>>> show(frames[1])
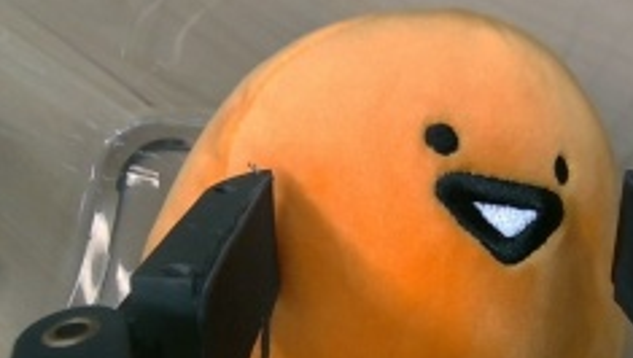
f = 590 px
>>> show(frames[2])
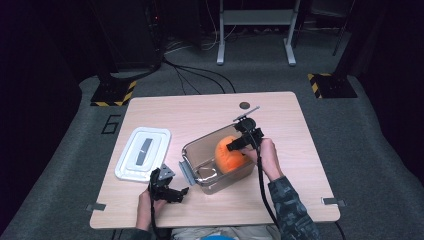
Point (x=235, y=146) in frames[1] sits ten centimetres from the camera.
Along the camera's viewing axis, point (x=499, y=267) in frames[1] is ten centimetres out.
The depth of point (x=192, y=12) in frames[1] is twenty-seven centimetres.
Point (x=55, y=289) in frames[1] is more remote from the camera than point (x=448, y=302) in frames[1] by fifteen centimetres.
